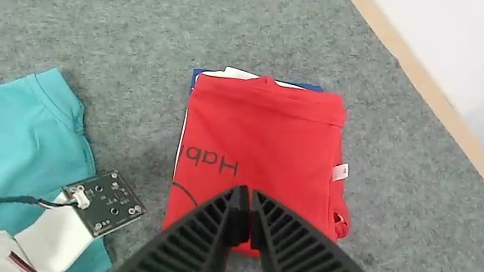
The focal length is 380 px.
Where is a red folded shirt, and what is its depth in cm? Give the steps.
Pixel: (255, 152)
Edge pixels: (178, 145), (341, 159)
Size in the image = √((341 - 178)² + (159 - 145)²) = 164 px
Physical size ≈ 15.1 cm
Distance = focal length · physical size / size in the image = 380 · 15.1 / 164 = 35.0 cm
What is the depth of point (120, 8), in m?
0.435
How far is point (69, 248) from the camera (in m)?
0.211
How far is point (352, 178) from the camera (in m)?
0.416
